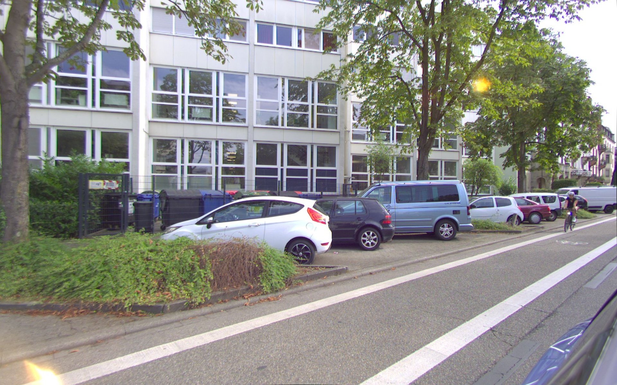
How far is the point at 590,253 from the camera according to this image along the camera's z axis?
26.0 ft

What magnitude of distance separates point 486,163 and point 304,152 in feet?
57.8

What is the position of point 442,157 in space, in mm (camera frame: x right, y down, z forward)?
(11741, -2592, 27150)

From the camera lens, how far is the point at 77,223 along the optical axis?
30.5 feet

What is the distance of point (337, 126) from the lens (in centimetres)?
1945

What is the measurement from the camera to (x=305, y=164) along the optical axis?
21.1m

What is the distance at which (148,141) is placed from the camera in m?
16.8

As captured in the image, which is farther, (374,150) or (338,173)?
(374,150)

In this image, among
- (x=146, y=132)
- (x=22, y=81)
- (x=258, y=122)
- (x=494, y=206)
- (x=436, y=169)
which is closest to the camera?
(x=22, y=81)

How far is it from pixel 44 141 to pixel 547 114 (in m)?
28.9

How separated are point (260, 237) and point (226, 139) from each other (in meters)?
12.3

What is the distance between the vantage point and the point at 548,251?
327 inches

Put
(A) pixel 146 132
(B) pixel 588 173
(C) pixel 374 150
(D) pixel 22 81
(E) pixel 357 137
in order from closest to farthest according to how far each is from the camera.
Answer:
(D) pixel 22 81 → (A) pixel 146 132 → (C) pixel 374 150 → (E) pixel 357 137 → (B) pixel 588 173

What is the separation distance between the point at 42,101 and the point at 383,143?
20253 mm

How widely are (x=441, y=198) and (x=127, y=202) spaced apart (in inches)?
401

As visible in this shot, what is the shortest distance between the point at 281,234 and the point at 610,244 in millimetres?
9938

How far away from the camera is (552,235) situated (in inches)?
454

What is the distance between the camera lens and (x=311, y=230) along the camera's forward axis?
6580mm

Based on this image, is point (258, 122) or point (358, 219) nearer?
point (358, 219)

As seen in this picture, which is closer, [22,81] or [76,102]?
[22,81]

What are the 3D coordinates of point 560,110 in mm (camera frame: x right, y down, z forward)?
(16152, -4755, 20074)

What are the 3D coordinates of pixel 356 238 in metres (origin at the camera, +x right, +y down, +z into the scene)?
(1.42, 1.31, 8.68)

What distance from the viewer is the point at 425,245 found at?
29.6 feet
